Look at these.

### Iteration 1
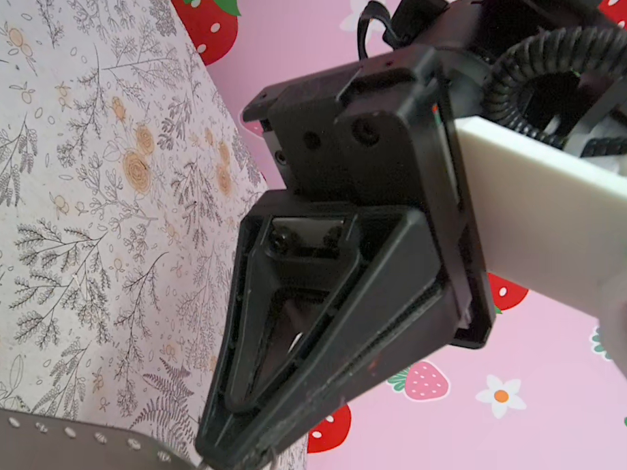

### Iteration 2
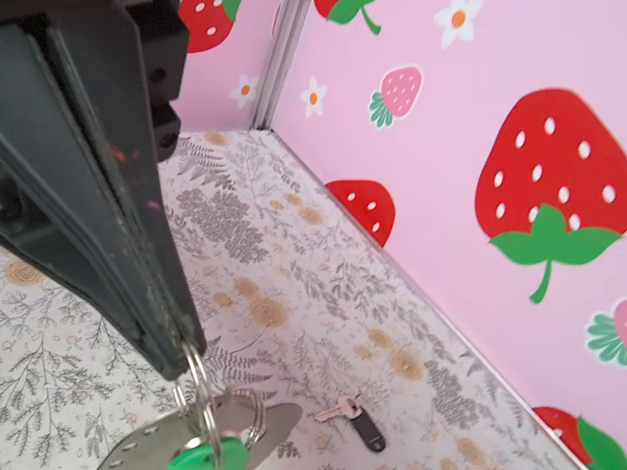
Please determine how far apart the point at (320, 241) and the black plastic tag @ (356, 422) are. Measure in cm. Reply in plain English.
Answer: approx 27.7 centimeters
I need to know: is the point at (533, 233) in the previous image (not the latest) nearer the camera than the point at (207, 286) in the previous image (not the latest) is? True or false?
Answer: True
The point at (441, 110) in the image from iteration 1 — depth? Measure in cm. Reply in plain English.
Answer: Somewhere near 13.3 centimeters.
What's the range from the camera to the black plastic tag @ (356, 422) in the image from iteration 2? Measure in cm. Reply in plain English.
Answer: 45.9 centimeters.
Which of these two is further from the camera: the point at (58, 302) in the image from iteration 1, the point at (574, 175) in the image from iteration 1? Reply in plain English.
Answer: The point at (58, 302) in the image from iteration 1 lies farther out.
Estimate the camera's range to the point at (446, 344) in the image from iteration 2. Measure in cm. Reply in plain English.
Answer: Around 60.8 centimeters.
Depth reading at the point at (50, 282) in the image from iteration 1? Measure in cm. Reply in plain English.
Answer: I'd say 30.4 centimeters.
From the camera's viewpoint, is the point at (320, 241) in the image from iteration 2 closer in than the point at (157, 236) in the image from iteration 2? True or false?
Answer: False
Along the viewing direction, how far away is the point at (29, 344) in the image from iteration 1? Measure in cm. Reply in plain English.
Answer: It's about 27.6 centimeters away.
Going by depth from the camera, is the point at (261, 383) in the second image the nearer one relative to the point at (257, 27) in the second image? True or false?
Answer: True
